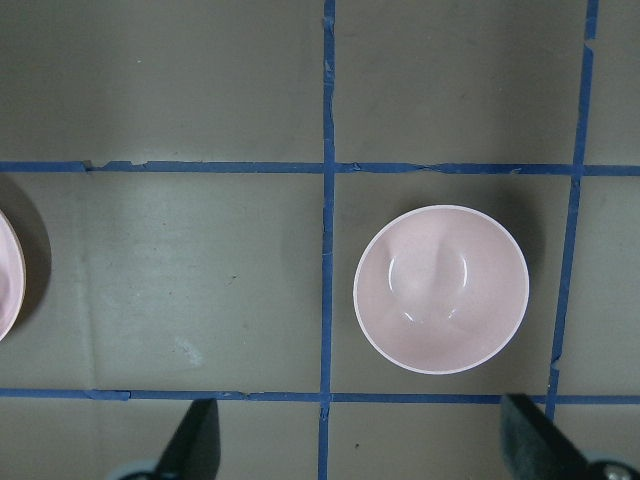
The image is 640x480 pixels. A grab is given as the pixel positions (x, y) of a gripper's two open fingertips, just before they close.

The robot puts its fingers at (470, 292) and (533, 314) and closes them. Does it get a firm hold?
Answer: Yes

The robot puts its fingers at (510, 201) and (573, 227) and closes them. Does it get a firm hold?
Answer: No

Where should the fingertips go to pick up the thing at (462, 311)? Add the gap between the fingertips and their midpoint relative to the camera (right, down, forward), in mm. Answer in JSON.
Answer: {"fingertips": [[449, 272], [512, 226]], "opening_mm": 69, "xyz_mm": [140, 12, 418]}

